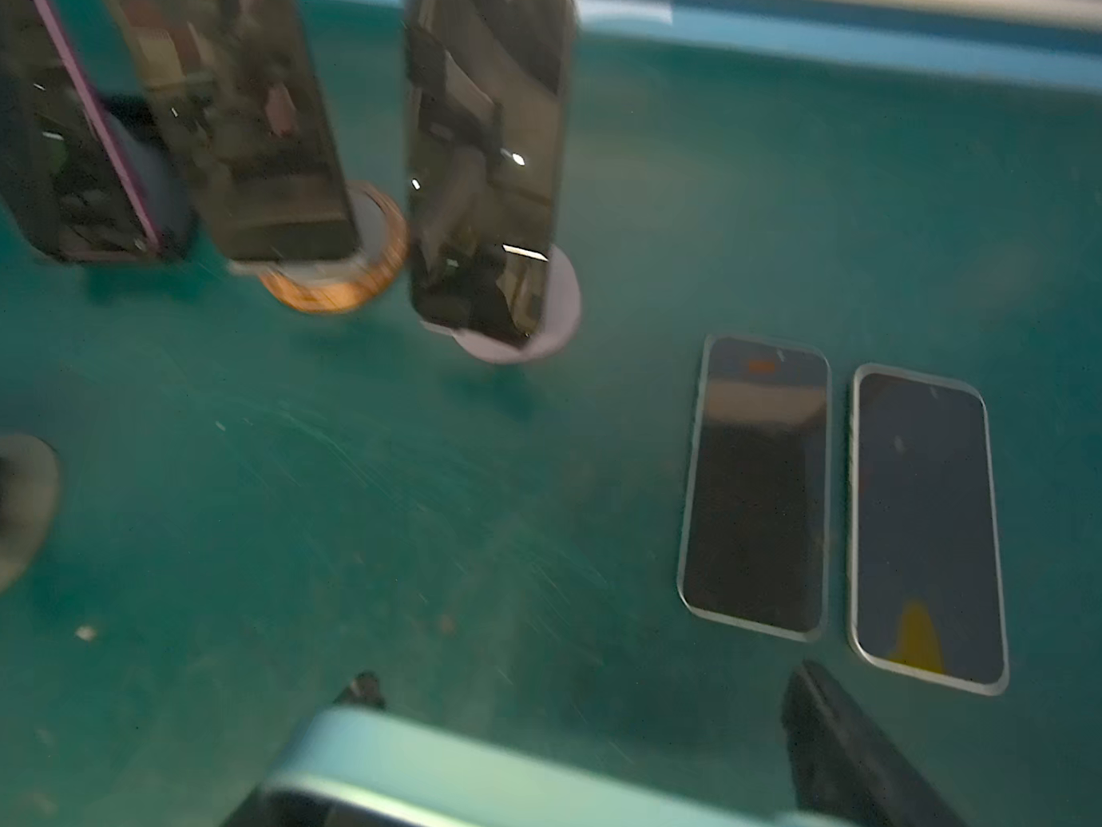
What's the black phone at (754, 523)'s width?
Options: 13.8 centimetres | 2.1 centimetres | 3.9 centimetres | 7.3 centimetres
7.3 centimetres
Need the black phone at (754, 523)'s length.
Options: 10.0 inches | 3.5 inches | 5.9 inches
5.9 inches
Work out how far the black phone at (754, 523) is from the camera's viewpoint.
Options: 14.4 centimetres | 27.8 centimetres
27.8 centimetres
